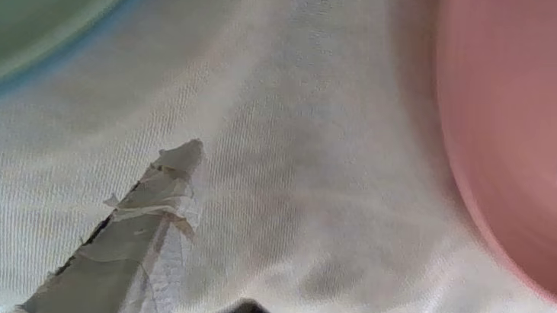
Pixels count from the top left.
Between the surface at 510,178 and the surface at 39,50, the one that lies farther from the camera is the surface at 510,178.
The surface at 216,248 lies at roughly 6.0 inches from the camera.
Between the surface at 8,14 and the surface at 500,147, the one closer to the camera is the surface at 8,14.
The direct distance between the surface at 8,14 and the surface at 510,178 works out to 5.9 inches.
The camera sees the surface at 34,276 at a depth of 5.6 inches.
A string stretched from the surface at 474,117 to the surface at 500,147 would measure 0.6 inches.
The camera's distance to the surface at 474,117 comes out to 6.1 inches.
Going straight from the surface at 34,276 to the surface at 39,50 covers 2.6 inches.
